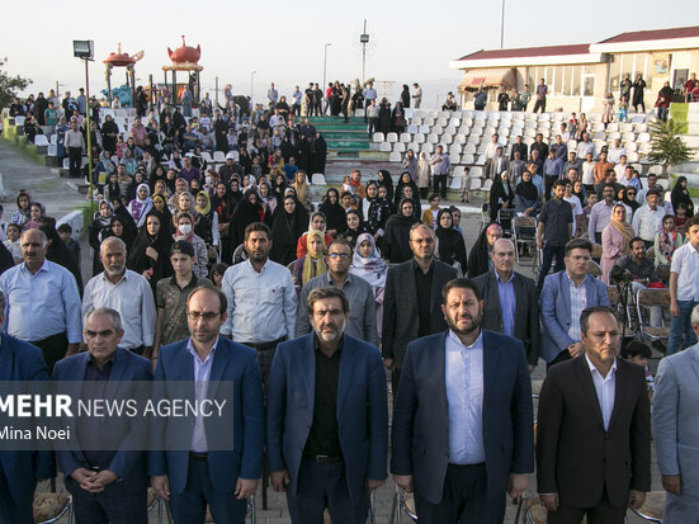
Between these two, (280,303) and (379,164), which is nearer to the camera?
(280,303)

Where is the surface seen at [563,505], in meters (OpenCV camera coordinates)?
(1.06, 1.20, 3.37)

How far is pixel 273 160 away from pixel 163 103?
25.5ft

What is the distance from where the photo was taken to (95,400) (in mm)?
3379

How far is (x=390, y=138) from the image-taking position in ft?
79.2

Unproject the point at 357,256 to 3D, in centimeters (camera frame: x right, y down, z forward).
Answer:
(7, -5, 656)

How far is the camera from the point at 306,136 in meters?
19.9

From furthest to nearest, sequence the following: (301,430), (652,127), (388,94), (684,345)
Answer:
1. (388,94)
2. (652,127)
3. (684,345)
4. (301,430)

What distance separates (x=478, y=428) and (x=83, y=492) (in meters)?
1.96

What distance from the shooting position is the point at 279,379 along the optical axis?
133 inches

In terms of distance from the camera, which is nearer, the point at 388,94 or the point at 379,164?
the point at 379,164

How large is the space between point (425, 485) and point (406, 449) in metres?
0.19

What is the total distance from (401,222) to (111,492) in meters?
5.24

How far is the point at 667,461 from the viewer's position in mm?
3370

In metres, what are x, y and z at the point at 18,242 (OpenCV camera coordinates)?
(-3.61, -0.21, 7.41)

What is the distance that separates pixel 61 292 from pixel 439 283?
2.73 metres

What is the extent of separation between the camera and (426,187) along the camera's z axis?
19.8m

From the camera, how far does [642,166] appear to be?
19790mm

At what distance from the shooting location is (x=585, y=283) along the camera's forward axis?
4.94 m

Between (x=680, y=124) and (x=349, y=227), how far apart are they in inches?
623

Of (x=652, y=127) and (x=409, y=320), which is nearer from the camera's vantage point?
(x=409, y=320)

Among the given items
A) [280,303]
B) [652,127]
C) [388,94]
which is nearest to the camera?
[280,303]

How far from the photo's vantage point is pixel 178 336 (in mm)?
4961
